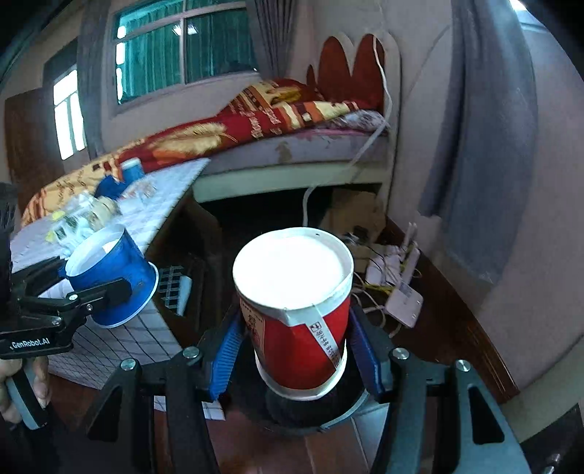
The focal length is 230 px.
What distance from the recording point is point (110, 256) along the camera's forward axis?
0.386ft

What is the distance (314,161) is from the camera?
77.8cm

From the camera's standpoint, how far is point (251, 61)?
1.62 metres

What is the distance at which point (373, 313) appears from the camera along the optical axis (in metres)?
0.67

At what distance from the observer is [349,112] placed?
70.1 centimetres

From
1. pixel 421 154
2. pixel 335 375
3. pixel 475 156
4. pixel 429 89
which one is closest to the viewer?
pixel 335 375

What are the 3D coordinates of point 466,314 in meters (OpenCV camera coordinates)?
(0.559, 0.204, 0.548)

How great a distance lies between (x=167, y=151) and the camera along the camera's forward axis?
616 mm

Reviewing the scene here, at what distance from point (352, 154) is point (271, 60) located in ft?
5.27

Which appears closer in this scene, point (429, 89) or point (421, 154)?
point (429, 89)

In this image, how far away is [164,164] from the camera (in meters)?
0.62

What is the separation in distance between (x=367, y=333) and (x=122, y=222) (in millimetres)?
423

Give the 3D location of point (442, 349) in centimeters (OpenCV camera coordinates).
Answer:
(45.2, 29.9, 52.4)

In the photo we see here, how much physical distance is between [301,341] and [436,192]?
21.67 inches

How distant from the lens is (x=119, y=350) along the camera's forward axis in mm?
295

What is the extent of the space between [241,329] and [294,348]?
29 mm

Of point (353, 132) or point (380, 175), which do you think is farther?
point (380, 175)

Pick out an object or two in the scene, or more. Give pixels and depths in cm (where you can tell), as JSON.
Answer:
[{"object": "bin", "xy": [310, 416]}, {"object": "upside-down red paper cup", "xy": [296, 310], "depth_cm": 7.8}, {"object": "white router", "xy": [403, 299], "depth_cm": 65.4}]
